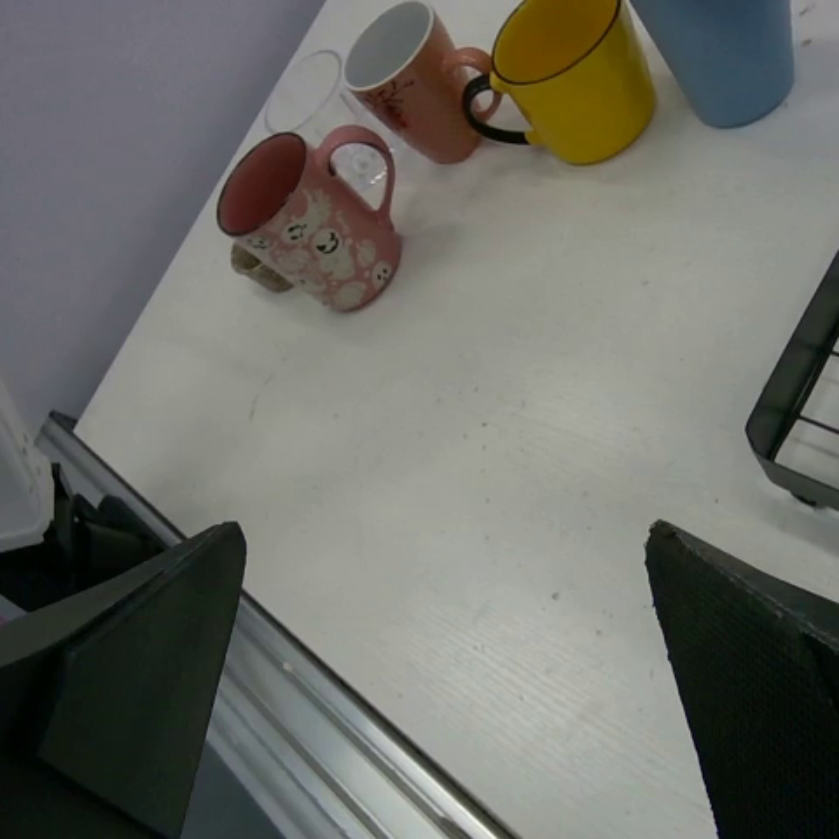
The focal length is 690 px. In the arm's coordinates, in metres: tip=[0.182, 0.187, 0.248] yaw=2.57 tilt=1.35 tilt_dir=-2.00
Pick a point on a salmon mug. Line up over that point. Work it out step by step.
Salmon mug: at (404, 69)
Where the gripper would land: (709, 641)
Offset right in the picture ~ -0.119 m
Offset up in the picture ~ 0.375 m
Picture right, in the arm's axes = (cos(yaw), sin(yaw)) = (cos(2.57), sin(2.57)) = (-0.841, 0.541)
Picture up, in the arm's axes = (-sin(yaw), cos(yaw)) = (-0.541, -0.841)
Move = offset right * picture right + offset up * picture up = -0.119 * (-0.841, 0.541) + 0.375 * (-0.541, -0.841) = (-0.103, -0.380) m
Goal = tip + move = (0.182, 0.187) + (-0.103, -0.380) = (0.079, -0.193) m
Length of the move = sqrt((-0.103)**2 + (-0.380)**2) = 0.394 m
Already lined up (within 0.02 m)? 0.394 >= 0.02, so no
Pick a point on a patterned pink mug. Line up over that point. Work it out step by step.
Patterned pink mug: at (291, 179)
Where the gripper would land: (709, 641)
Offset right in the picture ~ -0.222 m
Offset up in the picture ~ 0.332 m
Picture right, in the arm's axes = (cos(yaw), sin(yaw)) = (cos(2.57), sin(2.57)) = (-0.841, 0.541)
Picture up, in the arm's axes = (-sin(yaw), cos(yaw)) = (-0.541, -0.841)
Move = offset right * picture right + offset up * picture up = -0.222 * (-0.841, 0.541) + 0.332 * (-0.541, -0.841) = (0.007, -0.399) m
Goal = tip + move = (0.182, 0.187) + (0.007, -0.399) = (0.189, -0.212) m
Length of the move = sqrt(0.007**2 + (-0.399)**2) = 0.399 m
Already lined up (within 0.02 m)? 0.399 >= 0.02, so no
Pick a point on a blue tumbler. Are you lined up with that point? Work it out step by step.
Blue tumbler: at (726, 51)
Where the gripper would land: (709, 641)
Offset right in the picture ~ 0.073 m
Offset up in the picture ~ 0.298 m
Picture right, in the arm's axes = (cos(yaw), sin(yaw)) = (cos(2.57), sin(2.57)) = (-0.841, 0.541)
Picture up, in the arm's axes = (-sin(yaw), cos(yaw)) = (-0.541, -0.841)
Move = offset right * picture right + offset up * picture up = 0.073 * (-0.841, 0.541) + 0.298 * (-0.541, -0.841) = (-0.223, -0.211) m
Goal = tip + move = (0.182, 0.187) + (-0.223, -0.211) = (-0.041, -0.024) m
Length of the move = sqrt((-0.223)**2 + (-0.211)**2) = 0.307 m
Lined up (within 0.02 m)? 0.307 >= 0.02, so no
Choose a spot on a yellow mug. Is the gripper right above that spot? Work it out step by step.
Yellow mug: at (544, 42)
Where the gripper would land: (709, 641)
Offset right in the picture ~ -0.033 m
Offset up in the picture ~ 0.389 m
Picture right, in the arm's axes = (cos(yaw), sin(yaw)) = (cos(2.57), sin(2.57)) = (-0.841, 0.541)
Picture up, in the arm's axes = (-sin(yaw), cos(yaw)) = (-0.541, -0.841)
Move = offset right * picture right + offset up * picture up = -0.033 * (-0.841, 0.541) + 0.389 * (-0.541, -0.841) = (-0.183, -0.345) m
Goal = tip + move = (0.182, 0.187) + (-0.183, -0.345) = (-0.001, -0.158) m
Length of the move = sqrt((-0.183)**2 + (-0.345)**2) = 0.391 m
Lined up (within 0.02 m)? 0.391 >= 0.02, so no
